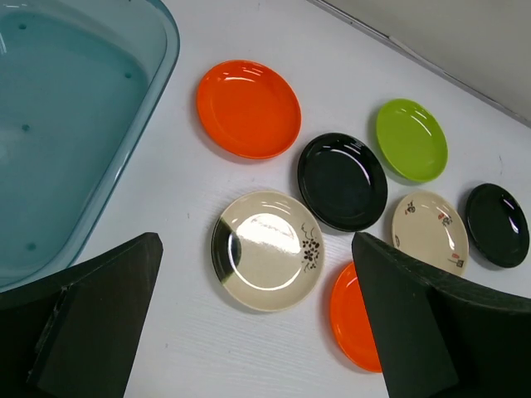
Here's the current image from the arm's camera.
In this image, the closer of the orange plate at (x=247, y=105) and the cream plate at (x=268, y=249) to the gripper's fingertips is the cream plate.
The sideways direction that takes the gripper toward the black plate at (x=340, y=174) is right.
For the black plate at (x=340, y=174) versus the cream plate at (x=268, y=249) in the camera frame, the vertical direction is up.
